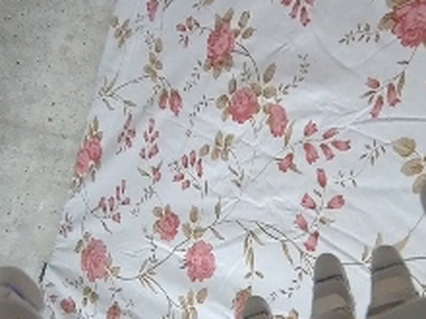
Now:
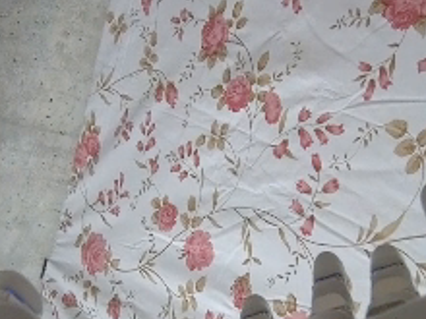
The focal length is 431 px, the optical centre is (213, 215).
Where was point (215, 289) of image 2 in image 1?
[217, 301]
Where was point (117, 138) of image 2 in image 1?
[119, 144]
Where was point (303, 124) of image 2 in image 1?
[308, 138]
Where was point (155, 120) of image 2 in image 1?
[159, 128]
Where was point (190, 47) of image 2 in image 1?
[196, 55]
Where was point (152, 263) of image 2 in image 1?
[152, 272]
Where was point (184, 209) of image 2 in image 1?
[186, 219]
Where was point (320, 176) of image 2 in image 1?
[325, 192]
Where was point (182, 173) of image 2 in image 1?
[185, 182]
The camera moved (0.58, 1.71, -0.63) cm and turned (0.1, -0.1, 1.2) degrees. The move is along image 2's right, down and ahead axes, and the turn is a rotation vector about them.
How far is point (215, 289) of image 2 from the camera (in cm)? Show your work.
In image 1: (217, 301)
Lens distortion: small, but non-square pixels can throw off triangulation
Depth ≈ 65.5 cm
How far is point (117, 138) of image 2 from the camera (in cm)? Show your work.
In image 1: (119, 144)
Lens distortion: small, but non-square pixels can throw off triangulation
Depth ≈ 82.6 cm
